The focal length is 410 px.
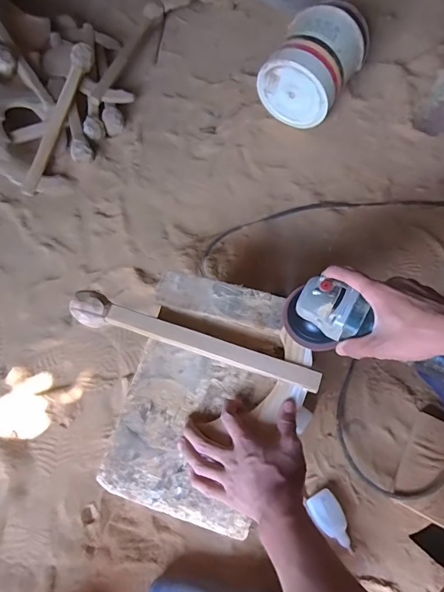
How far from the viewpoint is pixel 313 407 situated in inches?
28.00

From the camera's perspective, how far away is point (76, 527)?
65.6 centimetres

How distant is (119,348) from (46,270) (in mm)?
240

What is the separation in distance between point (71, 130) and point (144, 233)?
324 mm

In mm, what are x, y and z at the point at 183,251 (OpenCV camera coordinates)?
(-80, -92, 855)

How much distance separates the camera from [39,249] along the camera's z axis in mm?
894

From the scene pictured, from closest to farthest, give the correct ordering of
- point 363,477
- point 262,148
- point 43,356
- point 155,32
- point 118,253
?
point 363,477 → point 43,356 → point 118,253 → point 262,148 → point 155,32

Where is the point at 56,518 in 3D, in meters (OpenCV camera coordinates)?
(-0.268, 0.360, 0.671)

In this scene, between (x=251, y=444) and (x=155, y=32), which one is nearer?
(x=251, y=444)

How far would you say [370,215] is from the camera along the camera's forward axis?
34.16 inches

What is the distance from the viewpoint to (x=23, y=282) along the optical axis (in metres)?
0.86

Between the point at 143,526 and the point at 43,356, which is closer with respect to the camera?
the point at 143,526

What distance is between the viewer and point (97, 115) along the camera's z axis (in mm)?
995

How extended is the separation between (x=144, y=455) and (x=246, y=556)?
10.22 inches

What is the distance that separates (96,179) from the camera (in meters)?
0.96

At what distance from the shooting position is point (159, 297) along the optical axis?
634 millimetres

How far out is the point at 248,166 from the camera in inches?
36.96

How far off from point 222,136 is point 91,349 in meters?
0.58

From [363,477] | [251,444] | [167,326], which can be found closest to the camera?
[251,444]

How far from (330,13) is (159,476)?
3.190 feet

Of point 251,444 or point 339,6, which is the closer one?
point 251,444

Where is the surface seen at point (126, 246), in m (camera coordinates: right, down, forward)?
(-0.203, -0.105, 0.878)

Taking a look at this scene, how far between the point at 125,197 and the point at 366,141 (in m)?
0.58
